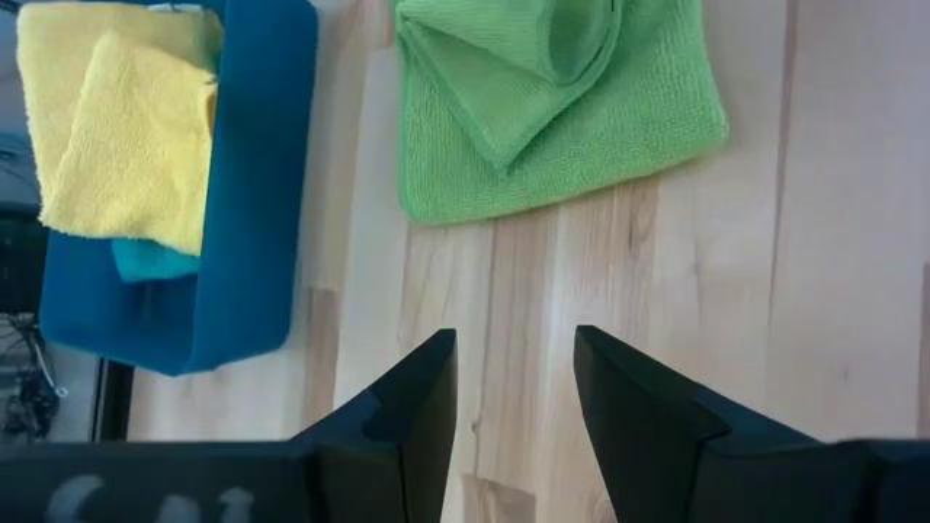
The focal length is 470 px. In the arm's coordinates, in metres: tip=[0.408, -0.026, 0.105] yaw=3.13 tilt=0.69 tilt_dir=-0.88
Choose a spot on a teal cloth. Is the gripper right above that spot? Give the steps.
Teal cloth: at (154, 262)
Going straight down, the gripper lands at: (612, 344)
Offset right in the image ~ -0.319 m
Offset up in the image ~ 0.059 m
Image right, in the arm's axes = (cos(yaw), sin(yaw)) = (cos(3.13), sin(3.13)) = (-1.000, 0.012)
Image up, in the arm's axes = (-sin(yaw), cos(yaw)) = (-0.012, -1.000)
Move = offset right * image right + offset up * image up = -0.319 * (-1.000, 0.012) + 0.059 * (-0.012, -1.000) = (0.318, -0.063) m
Goal = tip + move = (0.408, -0.026) + (0.318, -0.063) = (0.726, -0.089) m
Distance to move = sqrt(0.318**2 + (-0.063)**2) = 0.324 m
Lined up (within 0.02 m)? 0.324 >= 0.02, so no
